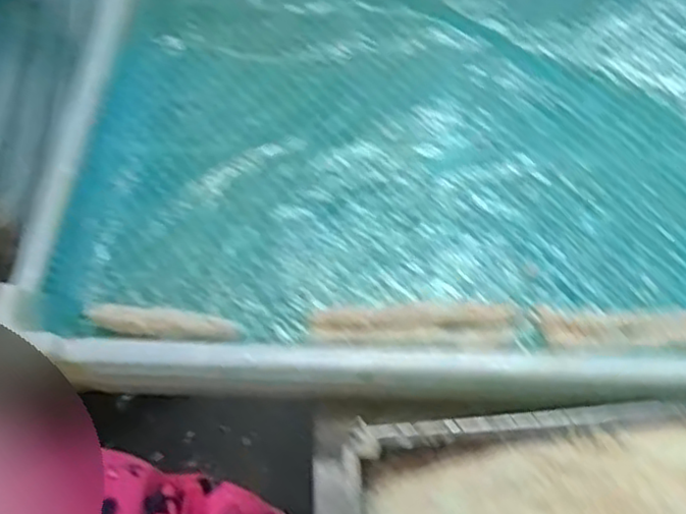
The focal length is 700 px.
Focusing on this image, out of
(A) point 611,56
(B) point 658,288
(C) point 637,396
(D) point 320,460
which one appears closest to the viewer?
(C) point 637,396

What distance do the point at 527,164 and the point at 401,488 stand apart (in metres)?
0.267

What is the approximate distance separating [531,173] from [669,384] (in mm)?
200

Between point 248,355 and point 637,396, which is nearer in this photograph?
point 637,396

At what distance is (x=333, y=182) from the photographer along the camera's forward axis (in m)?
0.573

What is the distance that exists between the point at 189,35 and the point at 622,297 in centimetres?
44.9

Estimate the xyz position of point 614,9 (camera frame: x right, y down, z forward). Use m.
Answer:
(0.241, -0.220, 0.592)

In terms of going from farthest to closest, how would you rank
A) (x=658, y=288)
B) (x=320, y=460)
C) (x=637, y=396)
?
(x=320, y=460) > (x=658, y=288) > (x=637, y=396)

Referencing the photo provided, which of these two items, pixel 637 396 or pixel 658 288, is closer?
pixel 637 396

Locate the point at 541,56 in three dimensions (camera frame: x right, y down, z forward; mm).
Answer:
(173, -174, 586)

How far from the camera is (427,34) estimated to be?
2.023ft

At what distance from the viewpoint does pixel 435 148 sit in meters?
0.566

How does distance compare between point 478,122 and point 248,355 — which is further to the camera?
point 478,122

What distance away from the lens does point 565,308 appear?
1.605 feet

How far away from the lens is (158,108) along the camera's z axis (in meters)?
0.632

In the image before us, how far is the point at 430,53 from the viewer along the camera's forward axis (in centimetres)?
61.1

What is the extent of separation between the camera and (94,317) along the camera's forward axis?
0.532 metres

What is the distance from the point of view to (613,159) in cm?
54.4

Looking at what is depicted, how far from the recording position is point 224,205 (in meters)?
0.584

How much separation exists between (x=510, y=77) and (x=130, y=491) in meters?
0.429

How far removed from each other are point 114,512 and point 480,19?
1.594 feet

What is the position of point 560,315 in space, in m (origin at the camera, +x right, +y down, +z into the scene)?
(0.157, 0.042, 0.487)

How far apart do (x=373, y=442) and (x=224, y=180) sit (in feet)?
0.824
